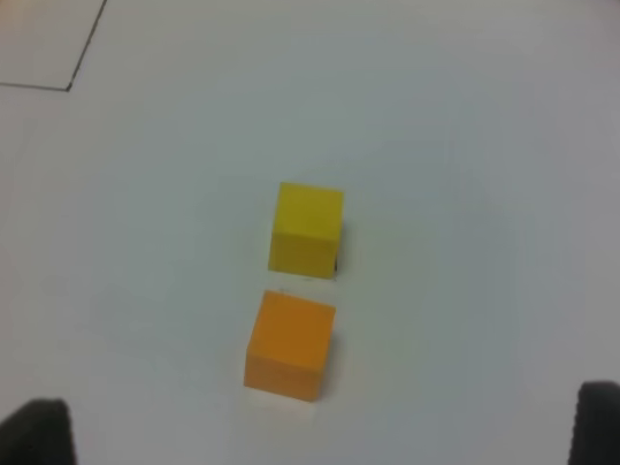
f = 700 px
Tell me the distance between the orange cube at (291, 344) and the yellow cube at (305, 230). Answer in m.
Roughly 0.075 metres in a straight line.
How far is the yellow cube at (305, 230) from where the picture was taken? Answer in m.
The camera is 0.410 metres from the yellow cube at (305, 230).
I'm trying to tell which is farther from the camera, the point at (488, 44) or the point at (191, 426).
The point at (488, 44) lies farther out.
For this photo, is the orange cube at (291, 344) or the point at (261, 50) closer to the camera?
The orange cube at (291, 344) is in front.
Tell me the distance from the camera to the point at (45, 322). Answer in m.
Estimated at 0.393 metres.
